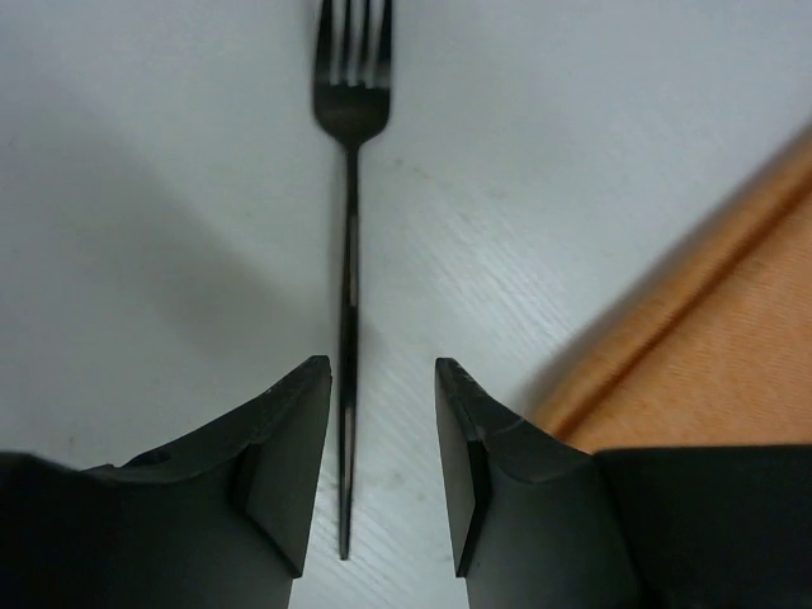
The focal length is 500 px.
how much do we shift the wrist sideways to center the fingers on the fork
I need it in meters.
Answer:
0.013 left
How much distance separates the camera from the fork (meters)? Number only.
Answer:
0.165
